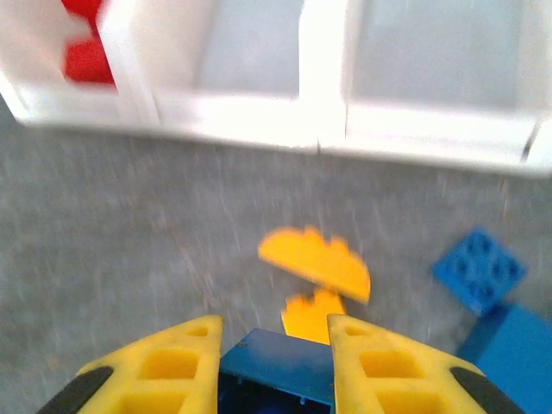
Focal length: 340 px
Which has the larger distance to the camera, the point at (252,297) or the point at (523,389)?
The point at (252,297)
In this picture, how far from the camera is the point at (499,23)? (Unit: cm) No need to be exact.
22 cm
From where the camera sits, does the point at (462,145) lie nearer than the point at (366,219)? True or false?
True
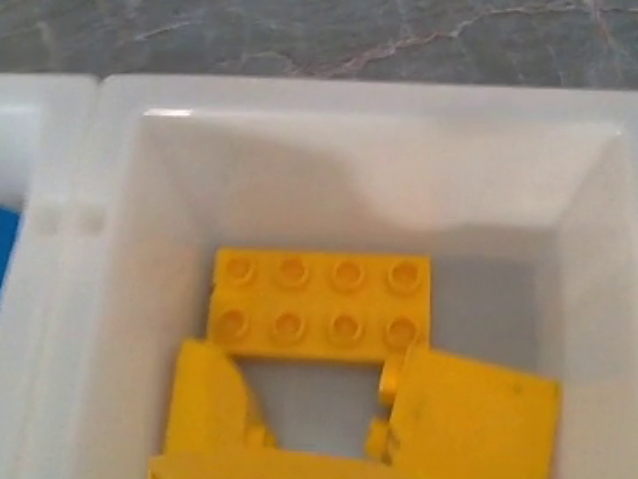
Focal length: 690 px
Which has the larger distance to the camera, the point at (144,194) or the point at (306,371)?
The point at (306,371)
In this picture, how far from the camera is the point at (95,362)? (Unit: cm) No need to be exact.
13 cm
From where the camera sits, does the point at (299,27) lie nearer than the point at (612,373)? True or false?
False
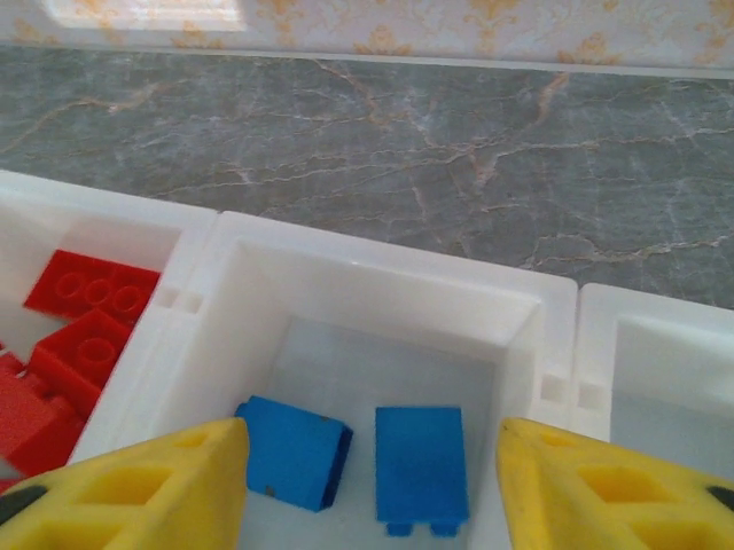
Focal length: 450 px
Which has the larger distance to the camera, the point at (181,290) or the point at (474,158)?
The point at (474,158)
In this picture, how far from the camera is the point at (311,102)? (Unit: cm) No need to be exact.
28 cm
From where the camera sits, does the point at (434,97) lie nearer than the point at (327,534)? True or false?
False
